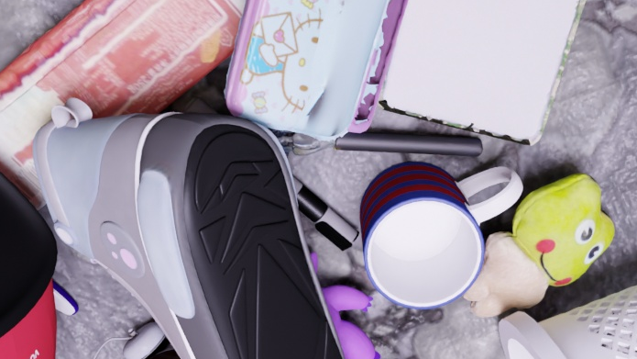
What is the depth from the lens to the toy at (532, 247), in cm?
57.1
